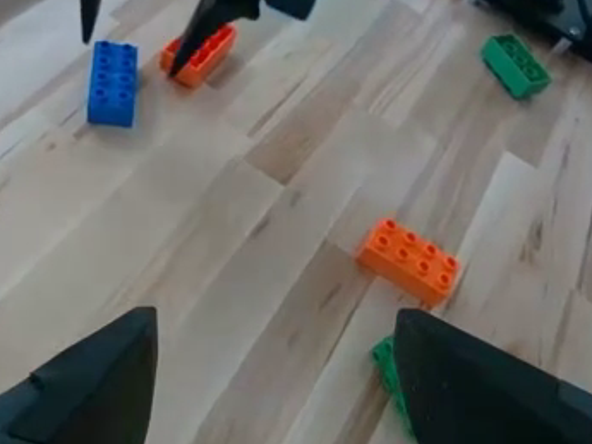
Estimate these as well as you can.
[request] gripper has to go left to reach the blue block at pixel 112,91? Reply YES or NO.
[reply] YES
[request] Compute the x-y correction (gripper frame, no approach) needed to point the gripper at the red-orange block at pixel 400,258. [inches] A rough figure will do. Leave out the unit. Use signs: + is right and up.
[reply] 4, -3
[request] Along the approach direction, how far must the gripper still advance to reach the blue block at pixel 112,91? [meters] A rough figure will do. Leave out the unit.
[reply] 0.30
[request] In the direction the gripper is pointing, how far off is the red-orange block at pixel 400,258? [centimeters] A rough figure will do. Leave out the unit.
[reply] 25
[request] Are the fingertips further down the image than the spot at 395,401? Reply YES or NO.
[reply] NO
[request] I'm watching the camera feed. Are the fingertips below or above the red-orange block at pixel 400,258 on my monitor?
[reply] below
